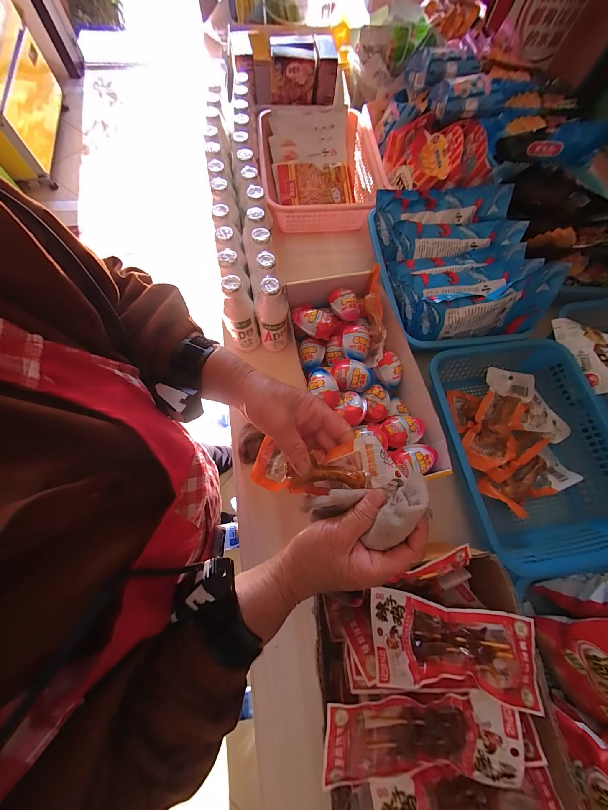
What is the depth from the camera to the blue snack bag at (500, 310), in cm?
50.1
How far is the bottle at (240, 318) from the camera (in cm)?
48.7
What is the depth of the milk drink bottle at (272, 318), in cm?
48.8
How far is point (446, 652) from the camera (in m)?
0.301
